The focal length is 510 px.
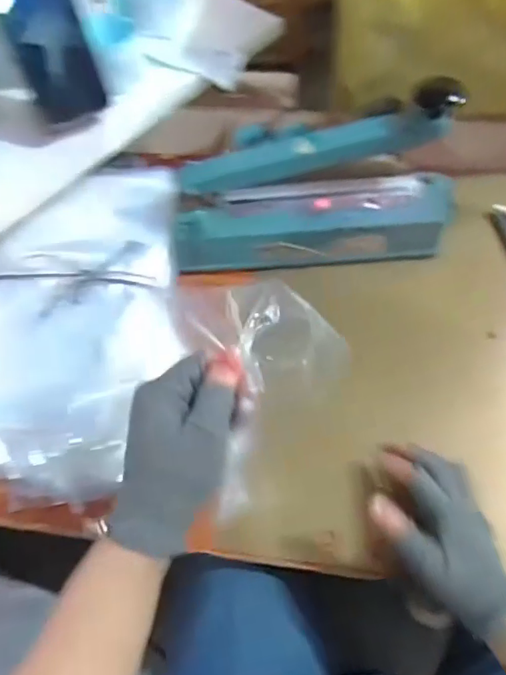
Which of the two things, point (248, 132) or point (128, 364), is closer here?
point (128, 364)

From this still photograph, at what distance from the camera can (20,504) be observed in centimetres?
50.2

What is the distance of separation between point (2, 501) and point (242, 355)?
331mm

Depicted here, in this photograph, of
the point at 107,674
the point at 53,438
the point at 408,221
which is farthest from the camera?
the point at 408,221

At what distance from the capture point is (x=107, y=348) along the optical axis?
1.699ft

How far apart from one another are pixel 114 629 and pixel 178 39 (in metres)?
0.607

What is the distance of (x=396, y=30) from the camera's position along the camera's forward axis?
1.809ft

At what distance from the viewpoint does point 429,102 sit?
0.467m

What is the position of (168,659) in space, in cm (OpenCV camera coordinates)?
(-7.8, 29.8, 47.7)

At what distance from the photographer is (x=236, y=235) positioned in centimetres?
57.9

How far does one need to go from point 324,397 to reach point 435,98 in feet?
1.116

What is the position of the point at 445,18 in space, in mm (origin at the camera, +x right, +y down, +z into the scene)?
(198, -327, 528)

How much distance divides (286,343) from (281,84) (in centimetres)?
41.8

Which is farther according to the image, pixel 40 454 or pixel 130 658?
pixel 40 454

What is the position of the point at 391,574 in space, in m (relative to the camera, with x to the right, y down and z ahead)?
(0.121, 0.207, 0.450)

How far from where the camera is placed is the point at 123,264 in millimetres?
542

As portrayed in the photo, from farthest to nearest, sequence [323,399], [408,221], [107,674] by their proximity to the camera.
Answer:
1. [323,399]
2. [408,221]
3. [107,674]

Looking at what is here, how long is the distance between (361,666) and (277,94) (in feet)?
2.262

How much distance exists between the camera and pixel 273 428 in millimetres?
633

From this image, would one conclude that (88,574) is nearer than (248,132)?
Yes

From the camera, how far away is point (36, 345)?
0.509 metres

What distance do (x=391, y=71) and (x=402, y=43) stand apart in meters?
0.032

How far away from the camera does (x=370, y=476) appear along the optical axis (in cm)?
49.3
